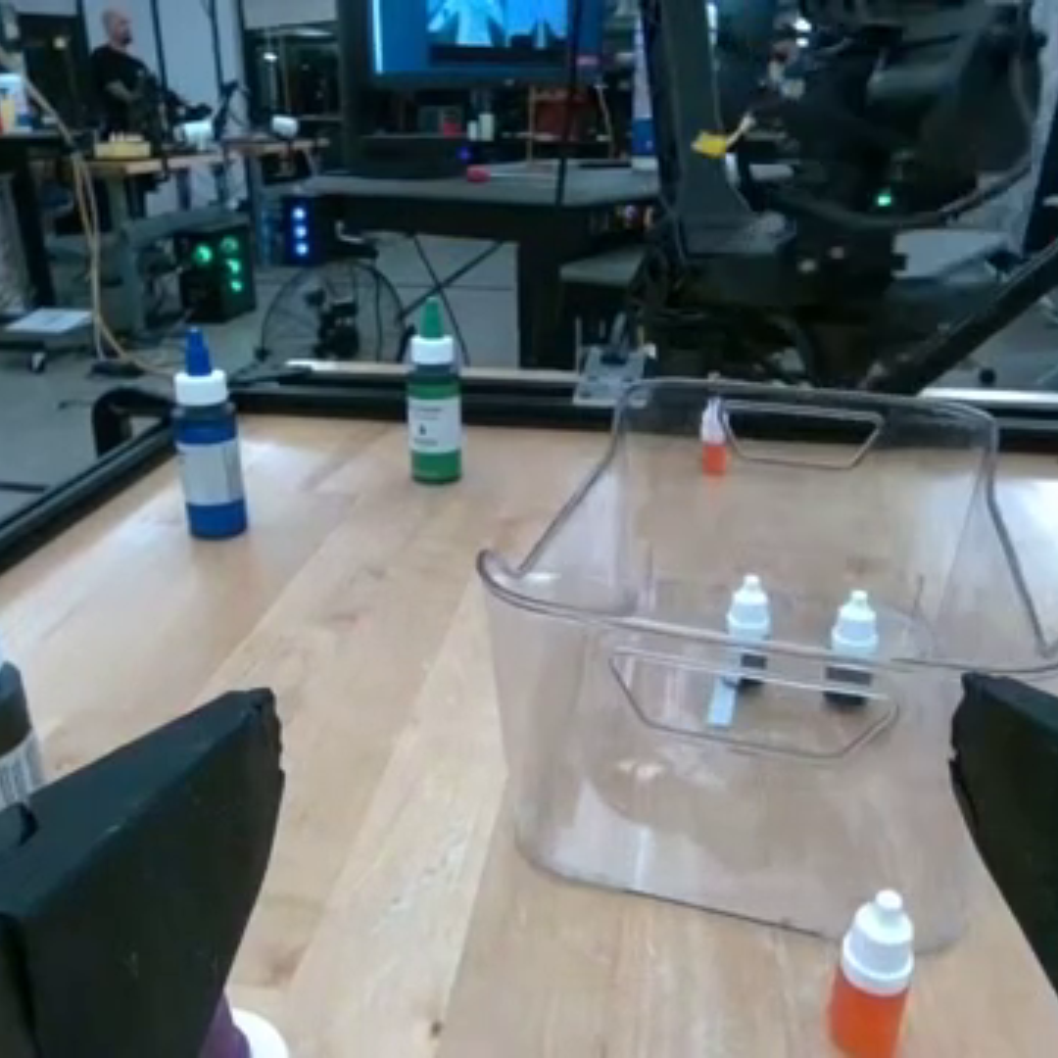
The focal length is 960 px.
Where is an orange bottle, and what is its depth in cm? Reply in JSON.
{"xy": [877, 944], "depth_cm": 23.3}
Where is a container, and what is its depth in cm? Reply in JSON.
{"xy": [771, 818], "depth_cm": 28.0}
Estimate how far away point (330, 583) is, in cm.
49.4
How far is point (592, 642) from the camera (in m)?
0.263
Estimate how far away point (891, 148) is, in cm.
50.3
